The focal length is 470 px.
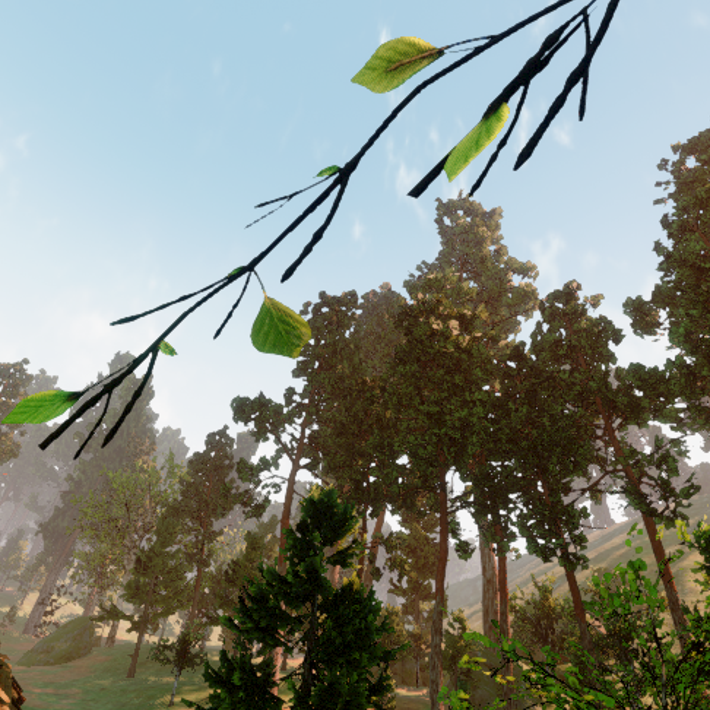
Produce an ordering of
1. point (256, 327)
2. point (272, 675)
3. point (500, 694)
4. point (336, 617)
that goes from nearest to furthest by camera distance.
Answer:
point (256, 327) → point (336, 617) → point (272, 675) → point (500, 694)

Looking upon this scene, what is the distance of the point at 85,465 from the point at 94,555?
2174 cm

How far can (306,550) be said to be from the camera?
11.5 meters

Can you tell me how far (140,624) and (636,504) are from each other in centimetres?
4366

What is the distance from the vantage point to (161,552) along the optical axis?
46.1 m

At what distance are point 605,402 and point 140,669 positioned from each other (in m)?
47.8

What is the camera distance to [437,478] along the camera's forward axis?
3463 cm

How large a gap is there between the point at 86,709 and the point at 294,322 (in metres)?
43.7

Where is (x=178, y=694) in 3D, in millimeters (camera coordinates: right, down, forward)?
(-13563, 26099, 36007)

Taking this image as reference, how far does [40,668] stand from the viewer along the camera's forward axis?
46.8 meters

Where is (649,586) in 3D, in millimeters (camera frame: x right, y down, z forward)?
(4695, 3703, 7640)

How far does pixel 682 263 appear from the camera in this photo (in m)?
29.8

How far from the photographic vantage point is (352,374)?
4782cm

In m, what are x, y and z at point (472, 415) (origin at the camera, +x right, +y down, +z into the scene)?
(8.15, 4.23, 32.83)

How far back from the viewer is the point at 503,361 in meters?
35.7

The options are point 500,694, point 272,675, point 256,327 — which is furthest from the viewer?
point 500,694

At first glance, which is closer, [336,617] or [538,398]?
[336,617]

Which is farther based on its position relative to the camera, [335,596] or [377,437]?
[377,437]

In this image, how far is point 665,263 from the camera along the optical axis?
31.3m

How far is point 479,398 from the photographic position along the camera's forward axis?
32505 mm

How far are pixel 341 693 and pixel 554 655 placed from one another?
4117mm

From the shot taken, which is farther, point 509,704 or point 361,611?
point 509,704

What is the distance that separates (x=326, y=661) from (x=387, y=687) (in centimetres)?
153
